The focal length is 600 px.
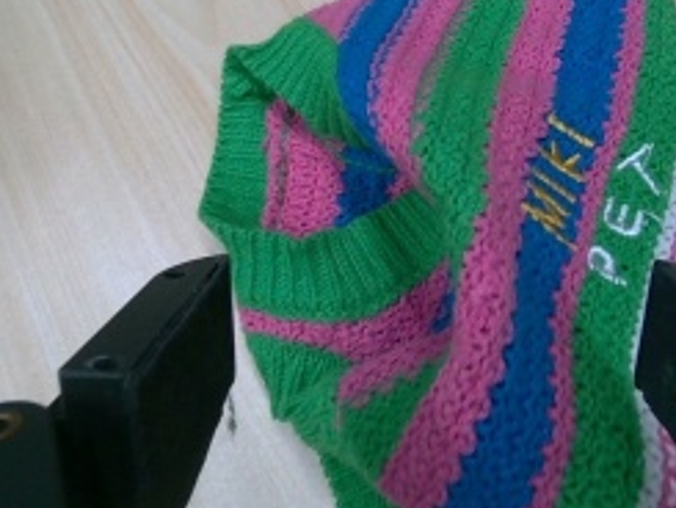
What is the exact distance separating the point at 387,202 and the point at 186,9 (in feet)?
0.381

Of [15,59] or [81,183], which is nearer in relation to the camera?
[81,183]

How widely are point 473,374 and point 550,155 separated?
0.055m

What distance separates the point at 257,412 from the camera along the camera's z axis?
0.175m

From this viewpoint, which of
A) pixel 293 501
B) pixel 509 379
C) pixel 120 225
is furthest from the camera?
pixel 120 225

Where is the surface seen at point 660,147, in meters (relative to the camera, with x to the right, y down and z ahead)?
(0.077, -0.025, 0.137)

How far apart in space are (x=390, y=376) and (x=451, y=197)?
0.134 ft

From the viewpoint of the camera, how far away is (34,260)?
207 mm

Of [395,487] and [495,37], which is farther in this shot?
[495,37]

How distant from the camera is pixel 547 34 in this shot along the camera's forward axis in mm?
154

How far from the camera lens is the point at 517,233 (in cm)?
12.6

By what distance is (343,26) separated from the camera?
6.81 inches

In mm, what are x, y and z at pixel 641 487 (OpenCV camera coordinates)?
(53, 41, 102)

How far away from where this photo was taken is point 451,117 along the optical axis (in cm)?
14.1

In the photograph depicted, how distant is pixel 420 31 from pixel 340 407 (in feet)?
0.333

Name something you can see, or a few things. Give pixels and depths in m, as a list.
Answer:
- knit [484, 277]: 0.122 m

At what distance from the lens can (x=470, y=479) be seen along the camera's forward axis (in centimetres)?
11.0

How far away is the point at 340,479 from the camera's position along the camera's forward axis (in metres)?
0.160
